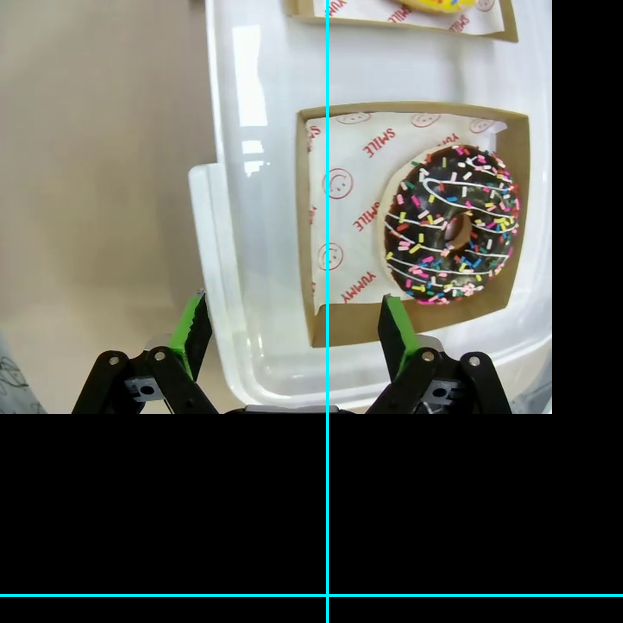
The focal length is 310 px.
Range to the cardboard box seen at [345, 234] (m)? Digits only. 0.185
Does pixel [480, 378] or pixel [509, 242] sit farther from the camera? pixel [509, 242]
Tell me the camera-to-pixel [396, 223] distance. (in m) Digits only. 0.152
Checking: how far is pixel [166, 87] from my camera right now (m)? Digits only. 0.171
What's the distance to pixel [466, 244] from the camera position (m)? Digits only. 0.162
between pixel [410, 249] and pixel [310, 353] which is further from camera pixel [310, 353]
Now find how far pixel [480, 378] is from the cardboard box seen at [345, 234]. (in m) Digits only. 0.122
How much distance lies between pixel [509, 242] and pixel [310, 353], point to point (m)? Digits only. 0.152
